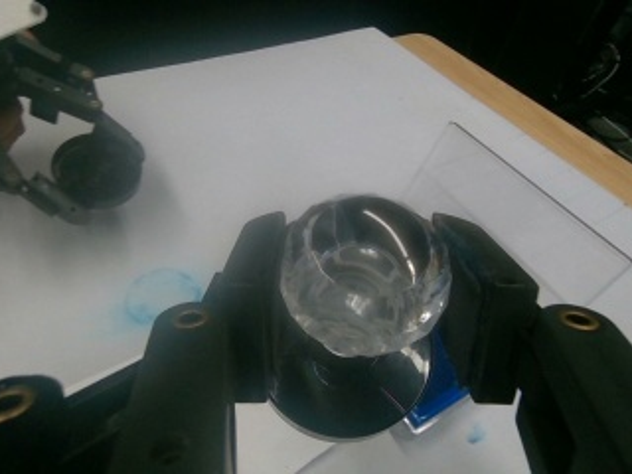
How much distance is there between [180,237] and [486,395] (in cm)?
27.7

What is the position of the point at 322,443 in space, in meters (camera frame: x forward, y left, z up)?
(0.232, -0.004, -0.112)

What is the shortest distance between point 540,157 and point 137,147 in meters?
0.370

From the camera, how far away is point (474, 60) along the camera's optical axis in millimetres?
1462

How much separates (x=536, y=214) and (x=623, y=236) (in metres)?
0.168

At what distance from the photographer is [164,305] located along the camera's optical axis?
0.283m

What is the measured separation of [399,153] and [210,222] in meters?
0.192

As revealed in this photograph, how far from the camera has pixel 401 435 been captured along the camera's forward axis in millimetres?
238

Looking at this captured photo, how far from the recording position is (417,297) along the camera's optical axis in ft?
0.277

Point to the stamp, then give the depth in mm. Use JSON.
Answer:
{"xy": [364, 271], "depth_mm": 88}

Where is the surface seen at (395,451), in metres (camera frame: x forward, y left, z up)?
(0.232, -0.044, -0.117)

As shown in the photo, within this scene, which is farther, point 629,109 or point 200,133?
point 629,109

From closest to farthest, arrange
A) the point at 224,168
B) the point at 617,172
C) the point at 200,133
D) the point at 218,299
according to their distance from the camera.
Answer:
the point at 218,299 < the point at 224,168 < the point at 200,133 < the point at 617,172

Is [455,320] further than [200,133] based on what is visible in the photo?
No

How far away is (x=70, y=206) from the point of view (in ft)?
0.873

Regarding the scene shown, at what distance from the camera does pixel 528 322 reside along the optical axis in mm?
75

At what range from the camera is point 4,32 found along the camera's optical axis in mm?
228

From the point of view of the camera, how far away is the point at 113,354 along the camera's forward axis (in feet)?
0.847
